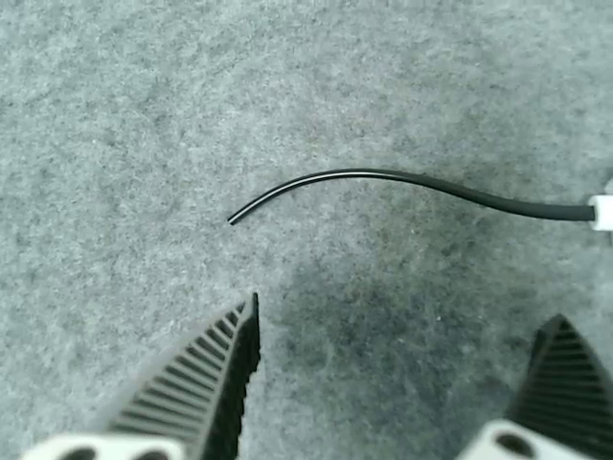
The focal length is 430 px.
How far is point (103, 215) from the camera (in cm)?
17.0
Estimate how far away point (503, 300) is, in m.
0.142
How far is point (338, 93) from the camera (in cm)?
17.1
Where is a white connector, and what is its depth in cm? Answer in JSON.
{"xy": [601, 201], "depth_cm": 13.8}
